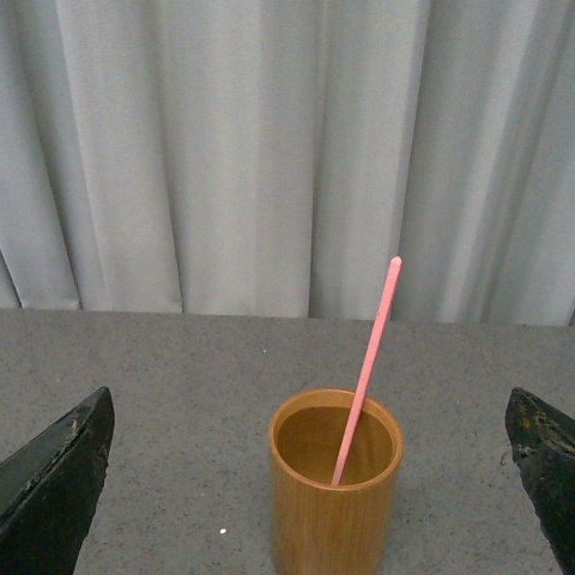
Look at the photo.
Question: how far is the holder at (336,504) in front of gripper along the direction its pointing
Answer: About 99 millimetres.

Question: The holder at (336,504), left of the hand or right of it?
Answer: Right.

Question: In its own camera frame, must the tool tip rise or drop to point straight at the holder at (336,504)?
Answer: Down.

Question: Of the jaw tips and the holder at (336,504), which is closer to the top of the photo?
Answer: The jaw tips.

